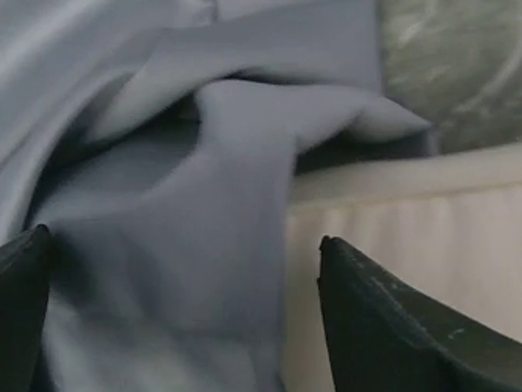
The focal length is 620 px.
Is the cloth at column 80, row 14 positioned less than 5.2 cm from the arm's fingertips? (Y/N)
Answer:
N
